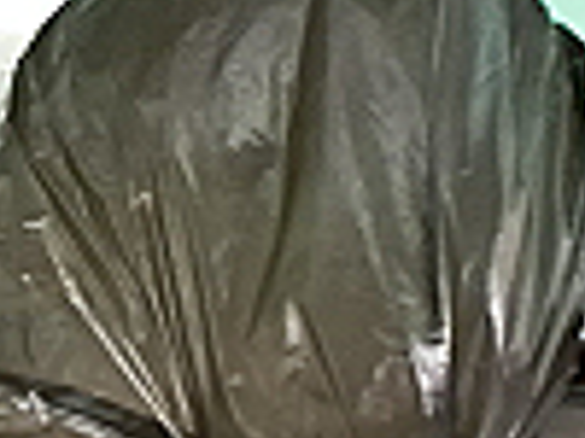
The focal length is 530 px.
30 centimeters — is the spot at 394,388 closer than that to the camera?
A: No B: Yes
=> B
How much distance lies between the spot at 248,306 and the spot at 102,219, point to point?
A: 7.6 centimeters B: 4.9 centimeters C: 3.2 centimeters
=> B
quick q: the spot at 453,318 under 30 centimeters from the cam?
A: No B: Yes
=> B
